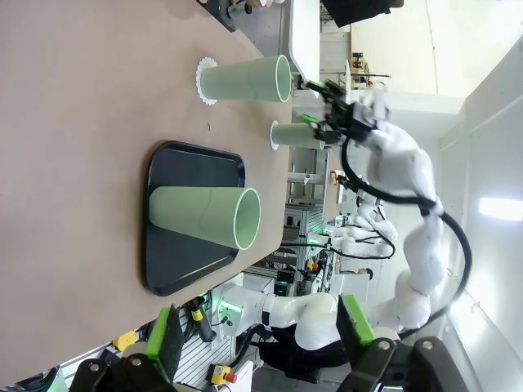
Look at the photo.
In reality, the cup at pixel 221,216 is 7.1 centimetres wide.
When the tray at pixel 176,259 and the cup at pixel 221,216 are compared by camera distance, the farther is the tray.
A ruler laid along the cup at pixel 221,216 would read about 17.0 centimetres.
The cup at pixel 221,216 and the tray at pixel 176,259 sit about 20.2 centimetres from each other.
